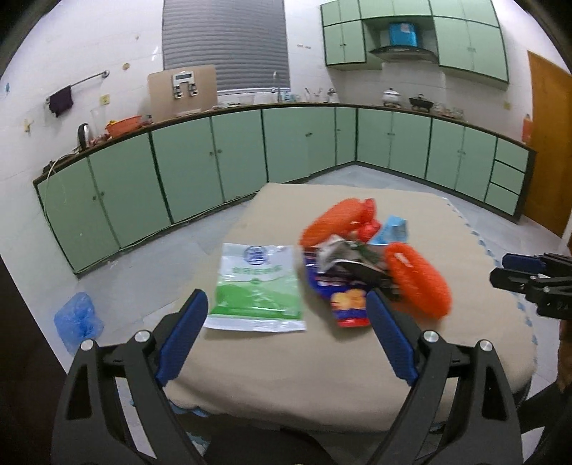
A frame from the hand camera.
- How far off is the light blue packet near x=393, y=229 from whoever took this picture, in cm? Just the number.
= 36
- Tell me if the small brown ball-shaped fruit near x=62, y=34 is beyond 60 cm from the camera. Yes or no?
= not in the image
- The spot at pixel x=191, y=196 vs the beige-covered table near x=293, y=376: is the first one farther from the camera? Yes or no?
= yes
